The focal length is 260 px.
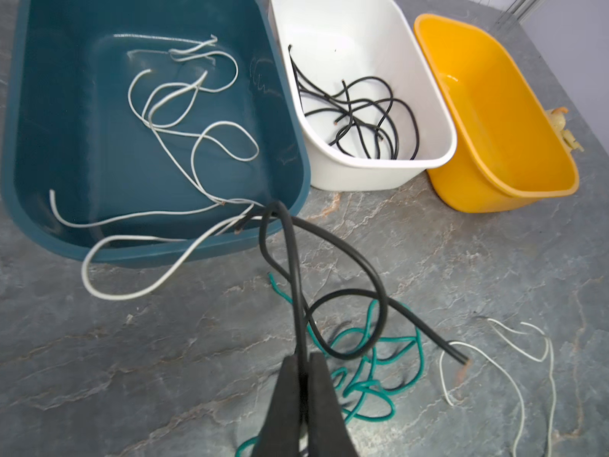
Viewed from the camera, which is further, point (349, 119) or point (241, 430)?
point (349, 119)

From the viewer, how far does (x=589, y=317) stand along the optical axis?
319 mm

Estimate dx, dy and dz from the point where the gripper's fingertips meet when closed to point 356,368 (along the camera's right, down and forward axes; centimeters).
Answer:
(4.5, 5.5, 11.4)

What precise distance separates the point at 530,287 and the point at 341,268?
0.238 metres

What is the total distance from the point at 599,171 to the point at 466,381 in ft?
1.601

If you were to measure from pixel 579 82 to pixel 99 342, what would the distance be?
86.8cm

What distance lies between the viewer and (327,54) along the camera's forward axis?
33.4 cm

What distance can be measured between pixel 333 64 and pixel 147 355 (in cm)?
35.0

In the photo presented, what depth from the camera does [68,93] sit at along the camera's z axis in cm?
18.6

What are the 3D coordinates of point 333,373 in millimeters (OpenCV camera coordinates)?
(22, 103, 199)

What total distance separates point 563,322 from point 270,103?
39.1cm

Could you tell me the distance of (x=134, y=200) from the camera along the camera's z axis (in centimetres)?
19.5

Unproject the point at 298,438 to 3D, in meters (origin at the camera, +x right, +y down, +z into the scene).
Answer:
(-0.002, 0.046, 0.061)

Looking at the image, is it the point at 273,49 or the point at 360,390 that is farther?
the point at 273,49

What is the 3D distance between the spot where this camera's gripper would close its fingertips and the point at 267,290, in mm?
116

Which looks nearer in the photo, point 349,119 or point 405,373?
point 405,373

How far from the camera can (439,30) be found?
342 millimetres

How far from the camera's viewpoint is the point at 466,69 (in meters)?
0.390

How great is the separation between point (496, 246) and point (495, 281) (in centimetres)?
4.4

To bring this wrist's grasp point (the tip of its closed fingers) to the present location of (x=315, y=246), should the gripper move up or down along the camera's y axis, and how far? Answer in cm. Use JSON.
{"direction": "up", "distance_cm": 3.5}

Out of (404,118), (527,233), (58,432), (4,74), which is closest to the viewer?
(58,432)

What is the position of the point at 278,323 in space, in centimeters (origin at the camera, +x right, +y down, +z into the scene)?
(-2.1, 6.9, 20.1)

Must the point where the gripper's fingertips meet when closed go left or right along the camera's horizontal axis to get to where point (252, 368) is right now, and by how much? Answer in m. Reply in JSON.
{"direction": "left", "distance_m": 0.034}

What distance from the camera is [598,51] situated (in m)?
0.519

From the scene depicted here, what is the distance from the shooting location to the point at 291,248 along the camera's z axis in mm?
93

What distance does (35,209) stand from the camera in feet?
0.423

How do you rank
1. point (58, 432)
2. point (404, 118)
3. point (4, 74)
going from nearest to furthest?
point (58, 432), point (4, 74), point (404, 118)
